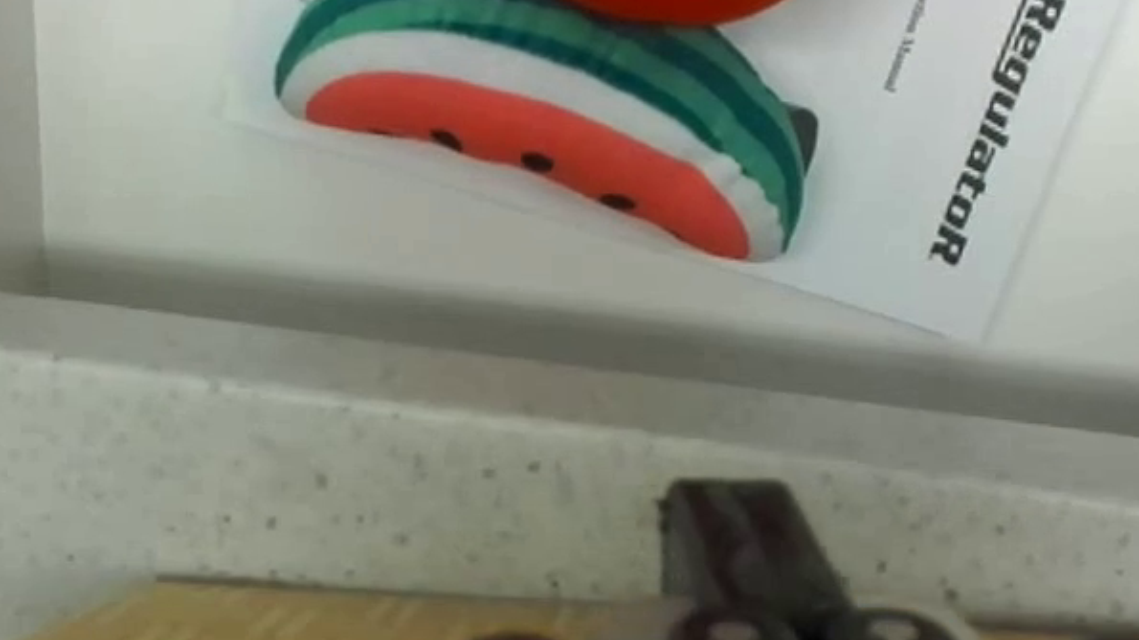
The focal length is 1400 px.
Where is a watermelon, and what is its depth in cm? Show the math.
Position in the image: (437, 54)
Edge pixels: (311, 3), (805, 166)
Apparent size = sqrt((805 - 311)^2 + (166 - 3)^2) = 520 px
True size: about 12.5 cm
Distance from the camera = focal length * true size / apparent size = 1400 * 12.5 / 520 = 33.7 cm
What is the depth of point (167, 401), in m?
0.24
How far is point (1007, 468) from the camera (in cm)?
23.5
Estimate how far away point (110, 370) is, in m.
0.24
